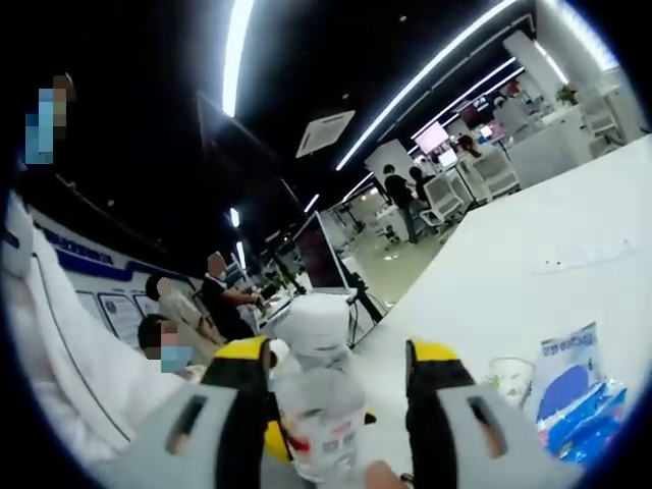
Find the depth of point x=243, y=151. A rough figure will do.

0.47m

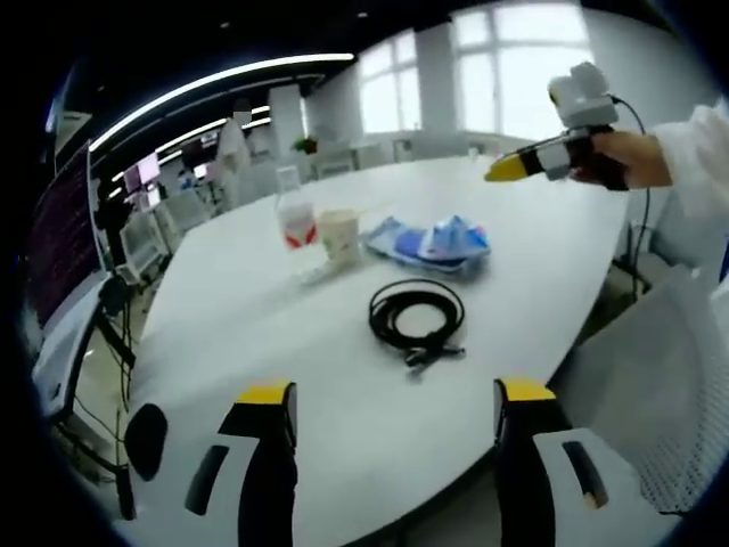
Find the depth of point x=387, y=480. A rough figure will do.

0.14m

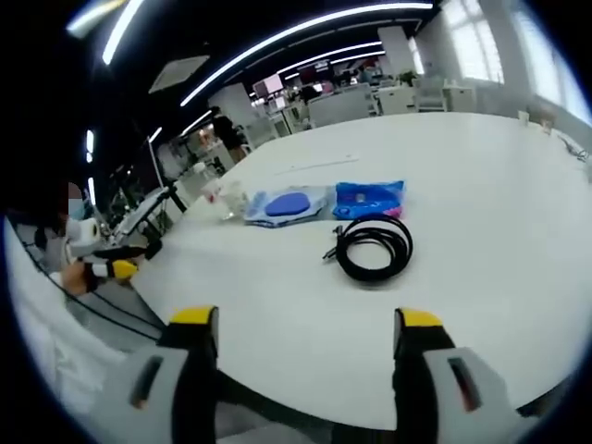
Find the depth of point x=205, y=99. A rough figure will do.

4.07m

